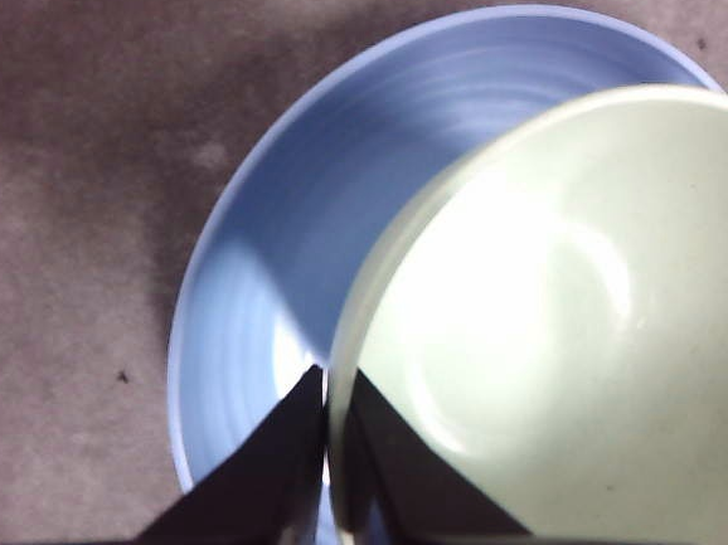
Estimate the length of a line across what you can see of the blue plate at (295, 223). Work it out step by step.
True size ≈ 14.8 cm
Edge pixels: (170, 349), (608, 18)
Size in the image = sqrt((608 - 170)^2 + (349 - 18)^2) = 549 px
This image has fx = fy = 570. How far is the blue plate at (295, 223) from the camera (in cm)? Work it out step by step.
Distance from the camera = focal length * true size / size in the image = 570 * 14.8 / 549 = 15.4 cm
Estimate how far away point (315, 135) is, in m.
0.152
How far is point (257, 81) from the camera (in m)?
0.163
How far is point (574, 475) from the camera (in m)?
0.166
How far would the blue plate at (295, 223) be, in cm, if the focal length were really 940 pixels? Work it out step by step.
Distance from the camera = focal length * true size / size in the image = 940 * 14.8 / 549 = 25.3 cm
